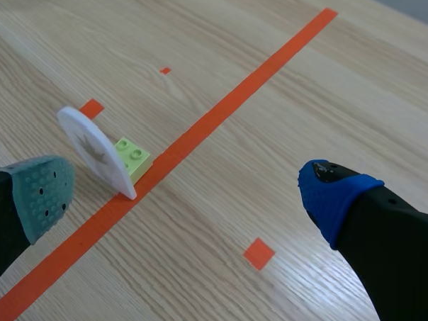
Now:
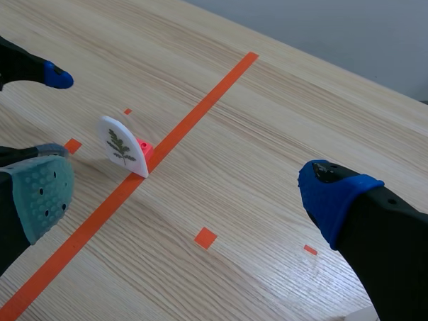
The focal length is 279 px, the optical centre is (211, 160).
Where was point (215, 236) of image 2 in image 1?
[272, 252]
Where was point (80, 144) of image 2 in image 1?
[102, 108]
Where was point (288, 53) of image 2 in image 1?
[377, 13]
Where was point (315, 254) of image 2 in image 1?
hidden
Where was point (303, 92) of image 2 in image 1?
[399, 65]
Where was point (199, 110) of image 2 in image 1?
[258, 77]
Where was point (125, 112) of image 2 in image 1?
[163, 71]
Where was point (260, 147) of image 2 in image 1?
[338, 133]
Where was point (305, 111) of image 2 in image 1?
[400, 90]
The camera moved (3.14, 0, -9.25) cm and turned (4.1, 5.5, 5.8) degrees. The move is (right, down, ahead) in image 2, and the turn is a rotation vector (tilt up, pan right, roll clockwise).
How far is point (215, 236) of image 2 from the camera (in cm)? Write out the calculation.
Match in image 1: (272, 252)
Lens distortion: small
With the camera's turn undone = (272, 252) rotated by (-4.1, -5.5, -5.8) degrees = (256, 267)
Shift in x = 256 - 215 = 41 px
Pixels from centre = 256 - 211 = 45 px
Depth = (focal length * move right - pixels from centre * move ahead) / shift = (279 * 3.14 - 45 * (-9.25)) / 41 = (876.06 - (-416.25)) / 41 = 1292.31 / 41 = 31.5 cm
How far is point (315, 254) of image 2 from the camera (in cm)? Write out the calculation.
Match in image 1: hidden, so can't triangulate
Estimated depth: about 31.2 cm
